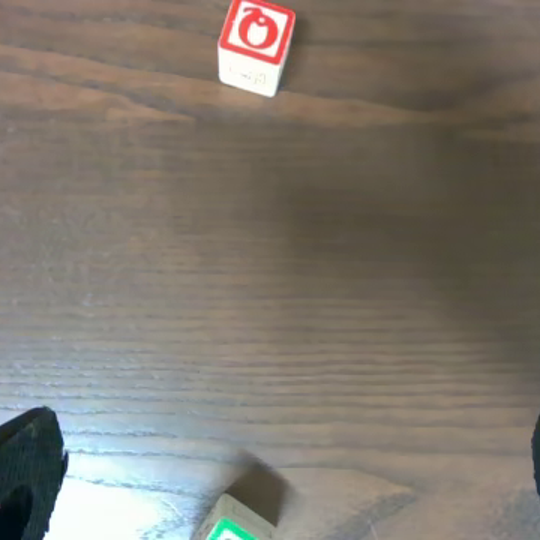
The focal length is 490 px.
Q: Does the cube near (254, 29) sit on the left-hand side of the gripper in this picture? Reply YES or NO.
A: YES.
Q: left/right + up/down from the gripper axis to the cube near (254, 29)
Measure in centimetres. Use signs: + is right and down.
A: -1.8, -7.8
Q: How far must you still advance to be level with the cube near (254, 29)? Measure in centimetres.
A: 17.4
